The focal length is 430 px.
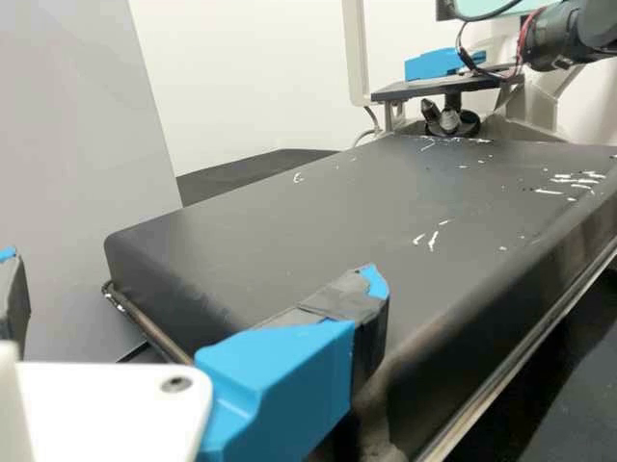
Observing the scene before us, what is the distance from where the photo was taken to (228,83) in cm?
114.6

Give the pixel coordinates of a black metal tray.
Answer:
[386, 231]

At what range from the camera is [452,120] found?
606 mm

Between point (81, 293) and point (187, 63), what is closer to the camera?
point (81, 293)

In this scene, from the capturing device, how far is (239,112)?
1183 mm

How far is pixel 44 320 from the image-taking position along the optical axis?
1.065ft

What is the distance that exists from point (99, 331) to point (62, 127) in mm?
163

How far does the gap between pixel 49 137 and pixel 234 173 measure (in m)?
0.724

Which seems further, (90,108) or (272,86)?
(272,86)

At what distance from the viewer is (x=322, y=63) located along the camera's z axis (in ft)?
3.706

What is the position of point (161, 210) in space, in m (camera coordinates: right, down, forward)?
(-0.130, -0.020, 0.389)

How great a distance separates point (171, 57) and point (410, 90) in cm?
69.3

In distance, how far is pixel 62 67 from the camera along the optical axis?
31.9 centimetres

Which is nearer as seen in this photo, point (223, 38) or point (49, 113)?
point (49, 113)

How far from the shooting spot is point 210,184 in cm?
96.9

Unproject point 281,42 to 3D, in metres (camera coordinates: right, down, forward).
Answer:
(-0.065, -0.508, 1.162)

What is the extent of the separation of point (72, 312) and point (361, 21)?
568 mm

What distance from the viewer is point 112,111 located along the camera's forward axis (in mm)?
350
